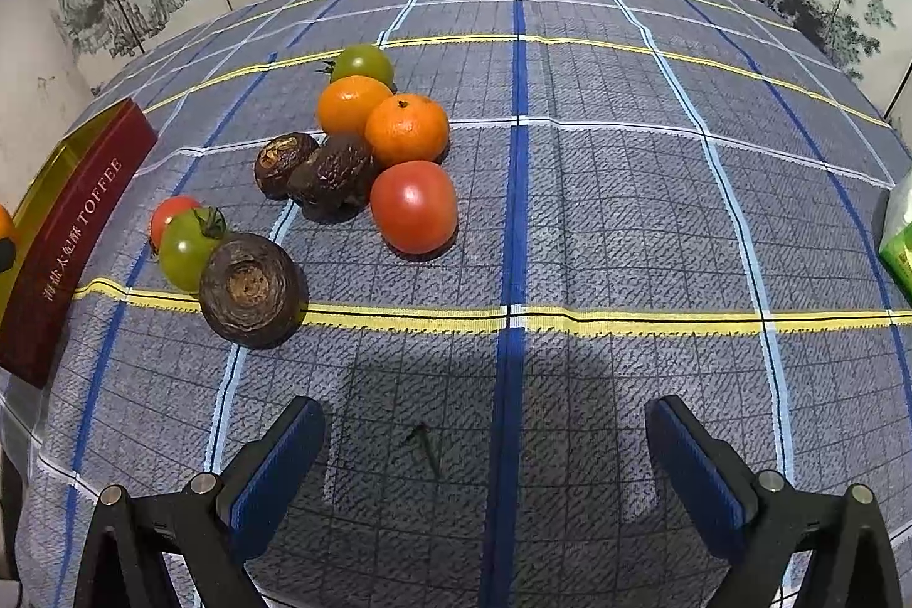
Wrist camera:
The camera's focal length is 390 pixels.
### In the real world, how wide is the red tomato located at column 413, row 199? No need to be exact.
0.03 m

